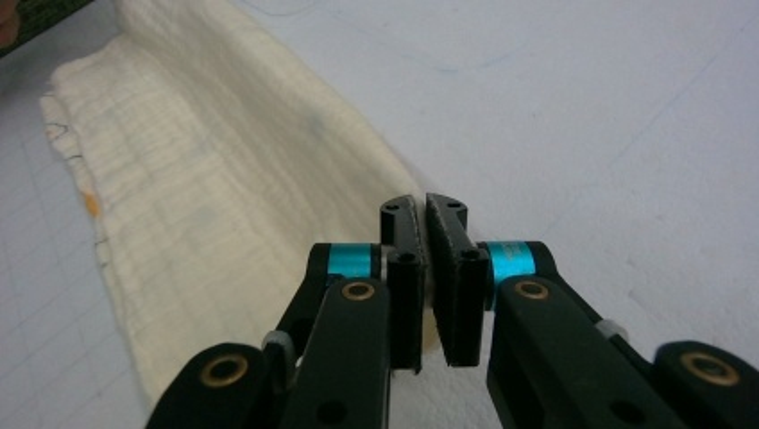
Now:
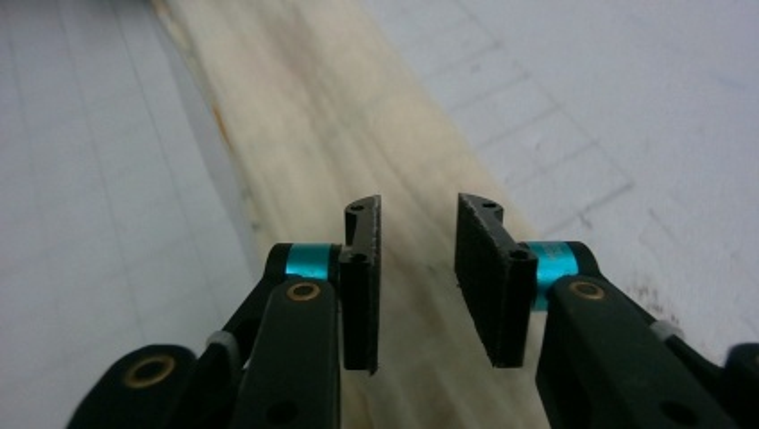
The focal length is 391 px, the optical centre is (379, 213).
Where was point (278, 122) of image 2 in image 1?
[128, 193]
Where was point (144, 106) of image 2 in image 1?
[38, 207]
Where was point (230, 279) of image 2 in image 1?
[89, 312]
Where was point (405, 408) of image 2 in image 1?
hidden
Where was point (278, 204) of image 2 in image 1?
[125, 251]
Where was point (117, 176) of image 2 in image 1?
[17, 262]
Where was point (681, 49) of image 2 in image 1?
[414, 55]
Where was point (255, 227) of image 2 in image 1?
[108, 271]
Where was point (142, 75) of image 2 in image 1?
[38, 186]
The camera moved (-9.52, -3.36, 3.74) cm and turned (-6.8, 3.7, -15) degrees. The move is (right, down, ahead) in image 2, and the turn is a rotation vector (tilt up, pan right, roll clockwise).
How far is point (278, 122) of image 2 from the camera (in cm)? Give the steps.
Same point in image 1: (128, 193)
Lens distortion: small
Without the rotation = (128, 193) rotated by (6.8, -3.7, 15) degrees = (106, 72)
Shift in x = 106 - 278 = -172 px
Pixels from centre = 106 - 379 = -273 px
Depth = (focal length * move right - pixels from centre * move ahead) / shift = (391 * (-9.52) - (-273) * 3.74) / (-172) = (-3722.32 - (-1021.02)) / (-172) = -2701.3 / (-172) = 15.7 cm
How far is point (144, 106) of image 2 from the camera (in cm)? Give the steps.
Same point in image 1: (38, 207)
Lens distortion: small
Without the rotation = (38, 207) rotated by (6.8, -3.7, 15) degrees = (3, 59)
Shift in x = 3 - 144 = -141 px
Pixels from centre = 3 - 379 = -376 px
Depth = (focal length * move right - pixels from centre * move ahead) / shift = (391 * (-9.52) - (-376) * 3.74) / (-141) = (-3722.32 - (-1406.24)) / (-141) = -2316.08 / (-141) = 16.4 cm
